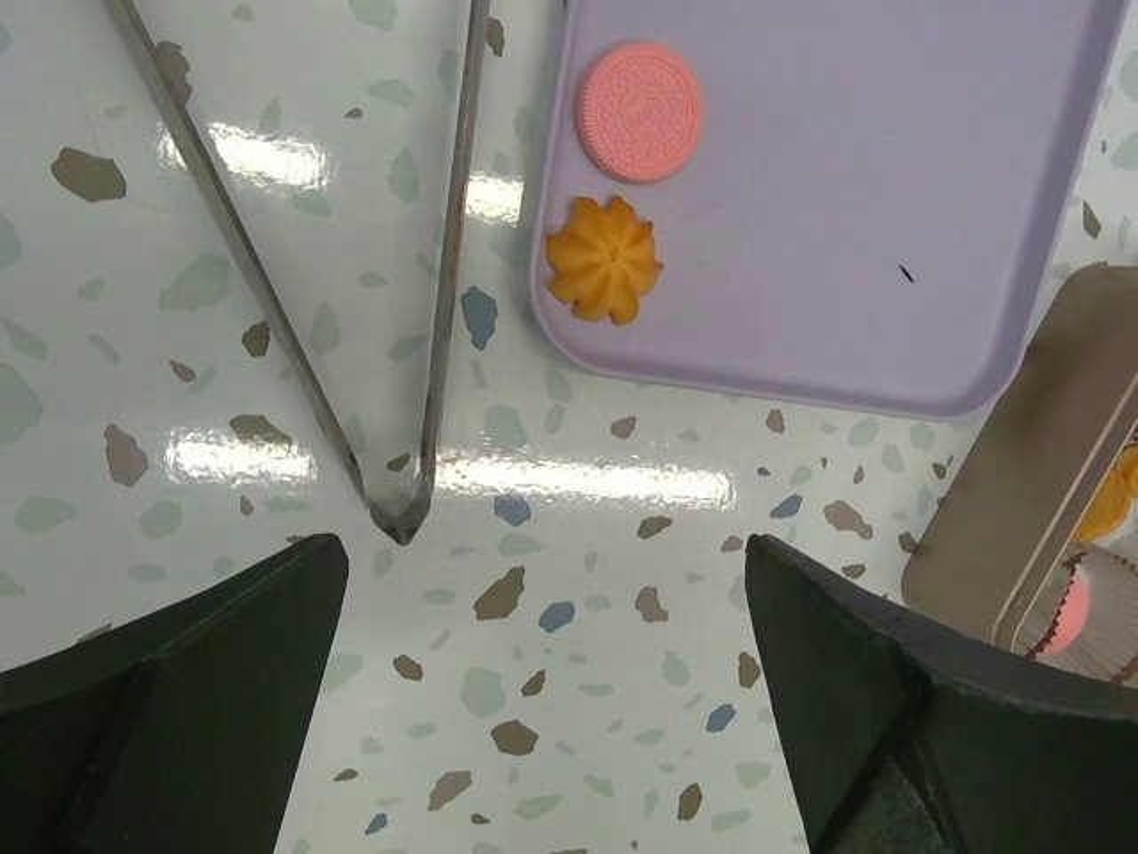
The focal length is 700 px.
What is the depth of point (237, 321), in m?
0.224
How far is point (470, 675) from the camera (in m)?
0.278
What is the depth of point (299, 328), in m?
0.230
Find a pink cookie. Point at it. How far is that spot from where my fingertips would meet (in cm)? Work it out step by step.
Where the fingertips would meet: at (542, 547), depth ≈ 14.8 cm
Pink cookie: at (642, 98), depth ≈ 23.3 cm
Ahead = object depth - fingertip depth = 23.3 - 14.8 = 8.5 cm
Right of the fingertips ≈ 2.9 cm
Down from the fingertips ≈ -13.7 cm
Total distance = √(ahead² + right² + down²) = √(8.5² + 2.9² + (-13.7)²) = 16.4 cm
